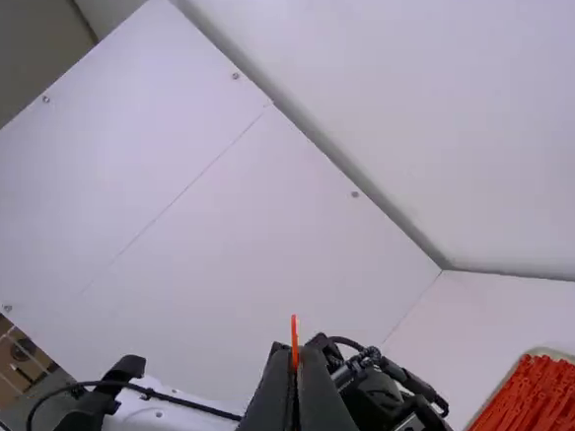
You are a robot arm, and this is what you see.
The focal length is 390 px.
depth from camera for point (x=86, y=240)
Give it in mm.
=> 878
how about point (x=186, y=399), is it farther than 180 millimetres from the camera
Yes or no?
=> yes
What is the distance between point (x=182, y=77) and point (x=186, y=399), measured point to point in mm?
=> 796
